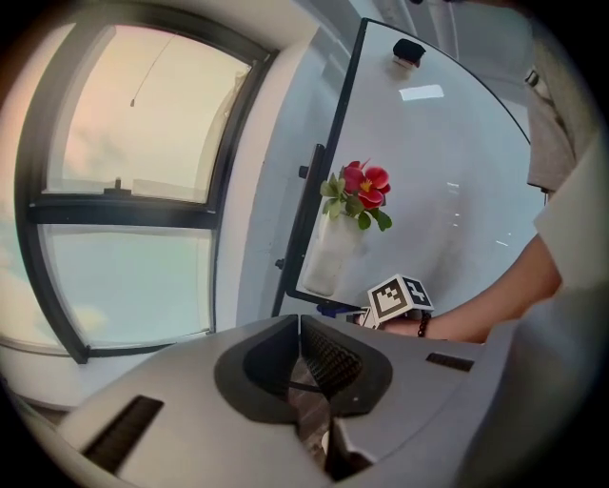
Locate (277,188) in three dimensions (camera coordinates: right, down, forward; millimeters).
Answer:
(-85, -176, 429)

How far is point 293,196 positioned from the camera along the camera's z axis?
18.34 inches

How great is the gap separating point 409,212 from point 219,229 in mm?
673

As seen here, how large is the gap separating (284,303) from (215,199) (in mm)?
517

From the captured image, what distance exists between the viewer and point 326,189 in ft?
0.617

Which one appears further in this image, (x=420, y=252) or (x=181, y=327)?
(x=181, y=327)

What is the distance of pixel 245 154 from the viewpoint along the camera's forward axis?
17.47 inches

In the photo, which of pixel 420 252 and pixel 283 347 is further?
pixel 420 252

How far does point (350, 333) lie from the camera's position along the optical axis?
74 millimetres

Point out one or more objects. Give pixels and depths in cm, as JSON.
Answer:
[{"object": "white holder", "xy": [333, 253], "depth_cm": 22.6}]

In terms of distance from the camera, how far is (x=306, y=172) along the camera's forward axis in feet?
0.841

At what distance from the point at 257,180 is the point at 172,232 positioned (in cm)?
45.4

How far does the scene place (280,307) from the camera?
342 mm

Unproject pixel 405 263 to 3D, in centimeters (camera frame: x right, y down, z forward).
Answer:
(23.1, 4.4, 28.6)

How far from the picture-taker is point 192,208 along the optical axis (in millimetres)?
497

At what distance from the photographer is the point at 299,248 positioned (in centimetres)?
28.2

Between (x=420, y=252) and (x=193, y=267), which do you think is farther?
(x=193, y=267)

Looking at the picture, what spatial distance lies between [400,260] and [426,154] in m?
0.244
